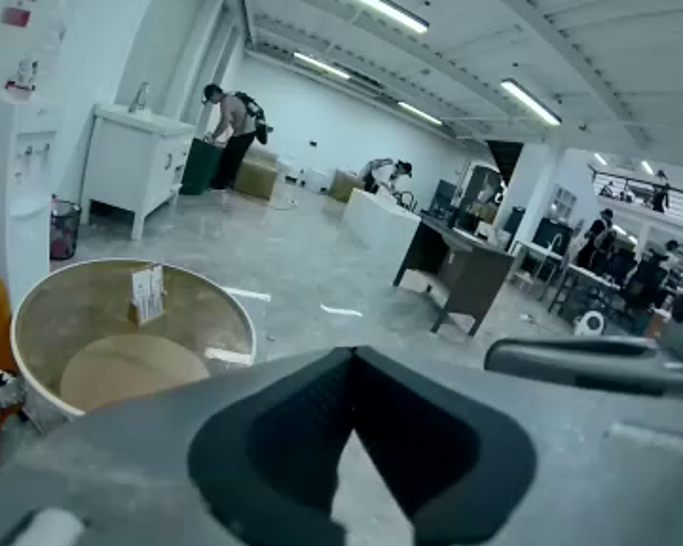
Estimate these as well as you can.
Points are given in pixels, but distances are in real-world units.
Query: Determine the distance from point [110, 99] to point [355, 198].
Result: 11.1 feet.
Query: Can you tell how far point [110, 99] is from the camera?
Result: 4.4 feet.
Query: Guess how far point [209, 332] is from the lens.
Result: 2.5 feet.
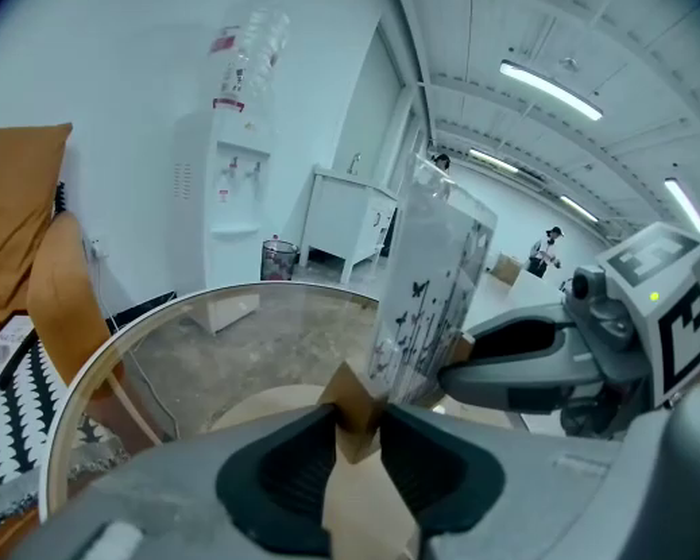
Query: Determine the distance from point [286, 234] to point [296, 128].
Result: 2.3 feet.
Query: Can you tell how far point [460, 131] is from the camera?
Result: 11.7 feet.
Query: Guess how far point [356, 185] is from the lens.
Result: 4.5 feet.
